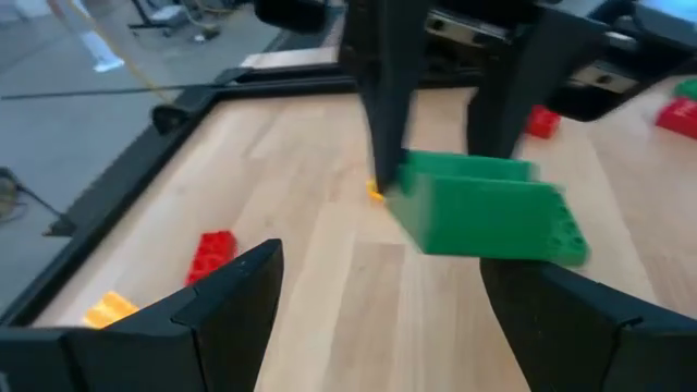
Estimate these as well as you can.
To move the red block located at <676, 120> onto the spot of the green block located at <471, 205> by the shortest path, which way does it go in the image, right or left? Left
Suppose the green block located at <471, 205> gets flicked horizontally so it leaves the picture as soon as possible. Does it go left or right? Right
Moving the green block located at <471, 205> and the red block located at <676, 120> only sideways so that one eclipses the other as seen from the camera, which gets eclipsed, the green block located at <471, 205> or the red block located at <676, 120>? The red block
Using a depth slice that isolates whichever of the red block located at <676, 120> and the green block located at <471, 205> is nearer, would the slice contain the green block located at <471, 205>? Yes
